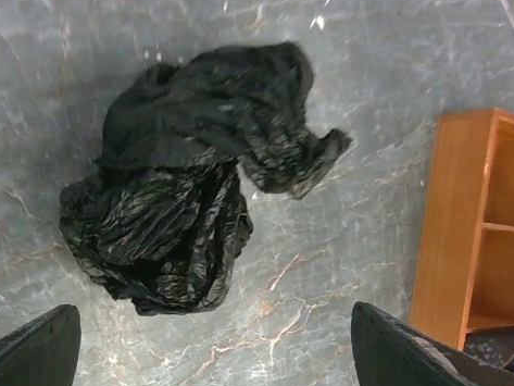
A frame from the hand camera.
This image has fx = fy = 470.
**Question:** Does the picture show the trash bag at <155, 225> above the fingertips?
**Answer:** Yep.

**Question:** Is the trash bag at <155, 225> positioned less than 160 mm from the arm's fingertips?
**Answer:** Yep.

